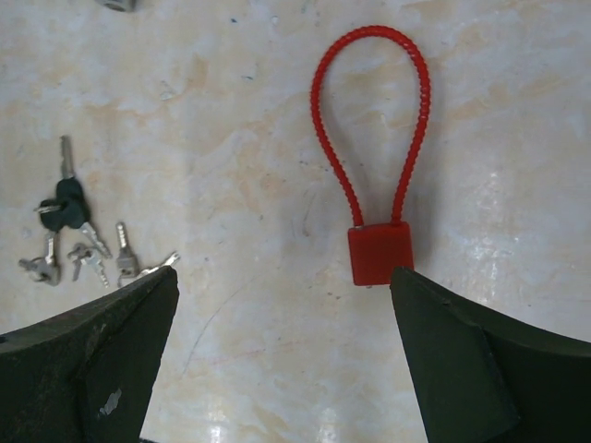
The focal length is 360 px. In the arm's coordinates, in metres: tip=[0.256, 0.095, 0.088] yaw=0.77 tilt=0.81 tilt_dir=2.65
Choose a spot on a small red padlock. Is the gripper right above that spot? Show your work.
Small red padlock: at (380, 248)
Where the gripper would land: (326, 245)
Error right in the image ~ 0.034 m
Error up in the image ~ 0.003 m
Image right, in the arm's axes = (cos(yaw), sin(yaw)) = (cos(0.77), sin(0.77)) = (0.718, 0.696)
Image up, in the arm's axes = (-sin(yaw), cos(yaw)) = (-0.696, 0.718)
Move = error right * image right + error up * image up = 0.034 * (0.718, 0.696) + 0.003 * (-0.696, 0.718) = (0.022, 0.026) m
Goal = tip + move = (0.256, 0.095) + (0.022, 0.026) = (0.278, 0.121) m
Length of the move = sqrt(0.022**2 + 0.026**2) = 0.034 m
Lined up (within 0.02 m)? 0.034 >= 0.02, so no
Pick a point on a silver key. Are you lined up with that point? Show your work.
Silver key: at (175, 256)
Where the gripper would land: (326, 245)
Error right in the image ~ -0.106 m
Error up in the image ~ -0.013 m
Image right, in the arm's axes = (cos(yaw), sin(yaw)) = (cos(0.77), sin(0.77)) = (0.718, 0.696)
Image up, in the arm's axes = (-sin(yaw), cos(yaw)) = (-0.696, 0.718)
Move = error right * image right + error up * image up = -0.106 * (0.718, 0.696) + (-0.013) * (-0.696, 0.718) = (-0.067, -0.083) m
Goal = tip + move = (0.256, 0.095) + (-0.067, -0.083) = (0.189, 0.012) m
Length of the move = sqrt((-0.067)**2 + (-0.083)**2) = 0.107 m
Lined up (within 0.02 m)? 0.107 >= 0.02, so no
